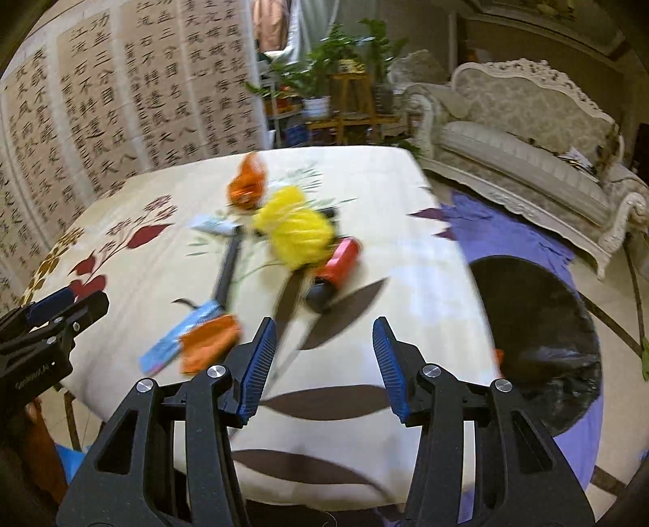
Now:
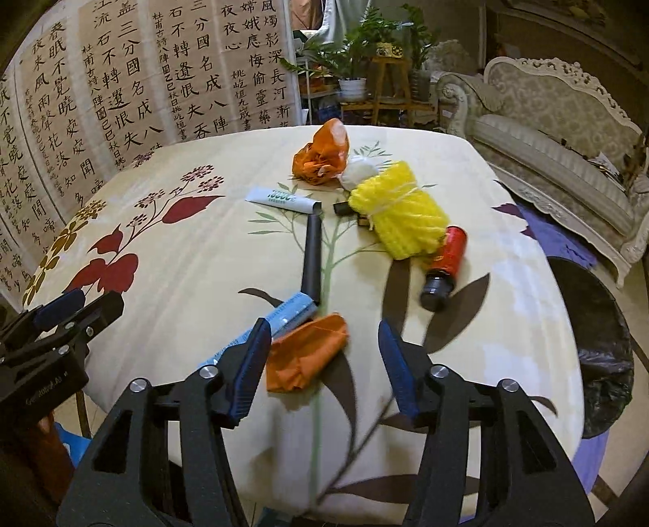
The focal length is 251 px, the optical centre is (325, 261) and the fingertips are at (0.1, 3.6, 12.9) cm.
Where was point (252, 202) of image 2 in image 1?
[193, 229]
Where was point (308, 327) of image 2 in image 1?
[208, 324]
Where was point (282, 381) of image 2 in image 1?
[188, 365]
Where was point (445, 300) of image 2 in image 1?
[329, 304]
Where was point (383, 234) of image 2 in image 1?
[279, 250]
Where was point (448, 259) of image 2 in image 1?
[331, 267]
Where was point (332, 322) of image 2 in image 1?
[227, 321]
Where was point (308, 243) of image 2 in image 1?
[225, 261]
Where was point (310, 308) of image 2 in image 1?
[216, 311]
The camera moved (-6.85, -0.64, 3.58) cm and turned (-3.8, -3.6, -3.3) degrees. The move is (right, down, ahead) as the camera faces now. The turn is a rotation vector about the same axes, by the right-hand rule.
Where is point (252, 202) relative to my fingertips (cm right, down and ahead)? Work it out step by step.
In image 1: (193, 229)
Lens distortion: too large to triangulate
Depth by eye ≈ 26.2 cm
Right of the camera ≈ -8.0 cm
Down from the camera ≈ -6.4 cm
From the fingertips = (right, down, depth) - fingertips = (-8.0, -6.4, 26.2) - (0.1, 3.6, 12.9) = (-8.1, -10.0, 13.3) cm
Between the fingers? no
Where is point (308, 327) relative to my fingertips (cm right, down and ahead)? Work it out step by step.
In image 1: (208, 324)
Lens distortion: too large to triangulate
Depth by eye ≈ 14.0 cm
Right of the camera = (x - centre x) × depth / focal length = (308 - 325) × 14.0 / 251 = -0.9 cm
Down from the camera = (y - centre y) × depth / focal length = (327 - 261) × 14.0 / 251 = 3.7 cm
From the fingertips = (right, down, depth) - fingertips = (-0.9, 3.7, 14.0) - (0.1, 3.6, 12.9) = (-1.0, 0.1, 1.1) cm
Between the fingers? maybe
